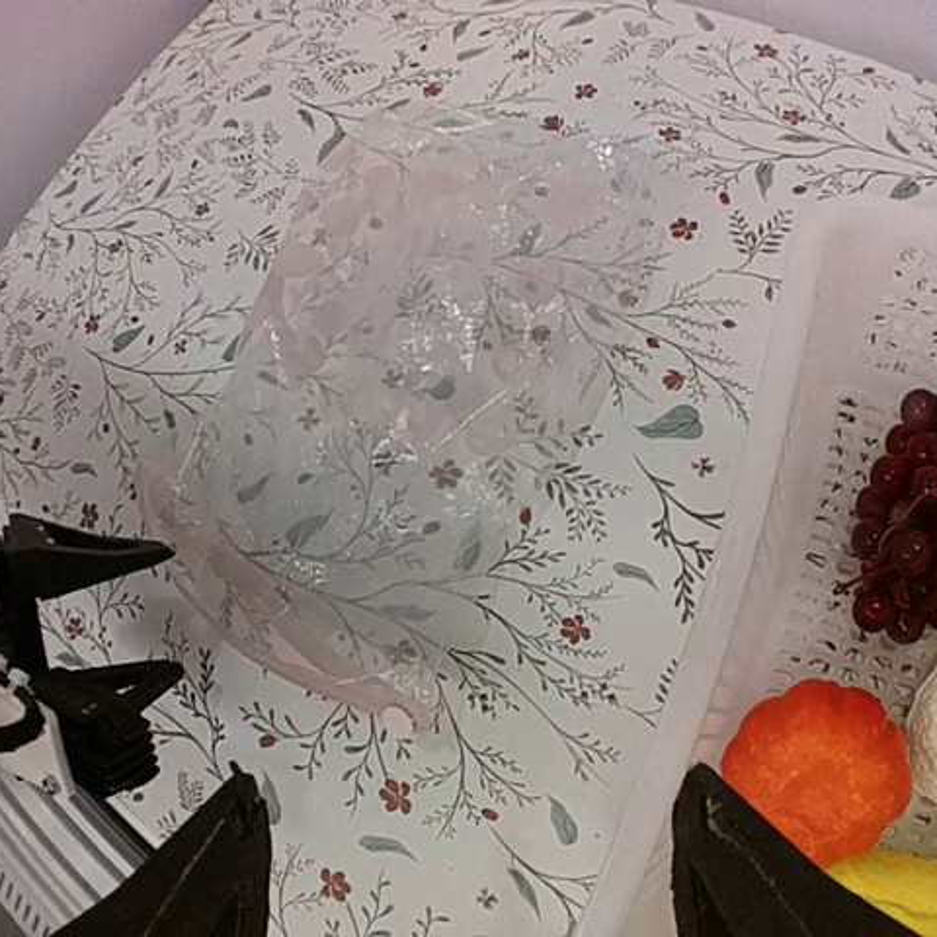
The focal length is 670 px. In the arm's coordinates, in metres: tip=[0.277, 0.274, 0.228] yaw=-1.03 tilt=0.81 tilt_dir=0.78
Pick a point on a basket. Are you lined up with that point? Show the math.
Basket: pixel (789, 352)
Where the gripper would land if lowered vertically: (581, 726)
Gap right in the image ~ 0.095 m
Gap up in the image ~ 0.127 m
Image right, in the arm's axes = (cos(yaw), sin(yaw)) = (cos(-1.03), sin(-1.03)) = (0.515, -0.857)
Image up, in the arm's axes = (-sin(yaw), cos(yaw)) = (0.857, 0.515)
Move = gap right * image right + gap up * image up = 0.095 * (0.515, -0.857) + 0.127 * (0.857, 0.515) = (0.158, -0.016) m
New position = tip + move = (0.277, 0.274) + (0.158, -0.016) = (0.435, 0.258) m
Length of the move = sqrt(0.158**2 + (-0.016)**2) = 0.159 m
Lined up (within 0.02 m)? 0.159 >= 0.02, so no
